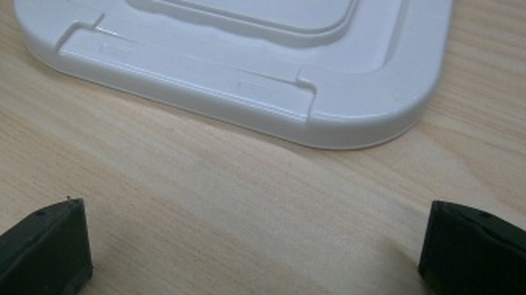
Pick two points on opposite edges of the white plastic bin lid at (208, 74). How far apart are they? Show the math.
True size ≈ 13.1 cm
Edges: (69, 74), (438, 74)
Size in the image = 438 − 69 = 369 px
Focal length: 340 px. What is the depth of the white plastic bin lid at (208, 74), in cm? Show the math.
Distance = focal length × true size ÷ size in the image = 340 × 13.1 ÷ 369 = 12.1 cm
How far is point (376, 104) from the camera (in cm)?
10.7
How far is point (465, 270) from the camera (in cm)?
7.1
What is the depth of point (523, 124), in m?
0.12
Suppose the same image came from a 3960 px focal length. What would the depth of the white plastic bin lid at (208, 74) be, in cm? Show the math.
Distance = focal length × true size ÷ size in the image = 3960 × 13.1 ÷ 369 = 140.6 cm
